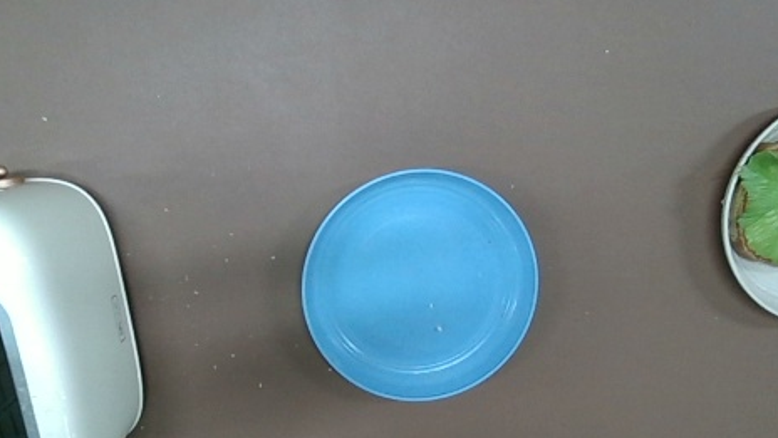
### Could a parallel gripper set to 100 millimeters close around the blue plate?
no

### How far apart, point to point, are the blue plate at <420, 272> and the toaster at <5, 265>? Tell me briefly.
Close to 318 millimeters.

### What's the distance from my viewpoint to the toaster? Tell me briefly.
Approximately 384 millimeters.

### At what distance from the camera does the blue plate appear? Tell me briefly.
Maybe 554 millimeters.

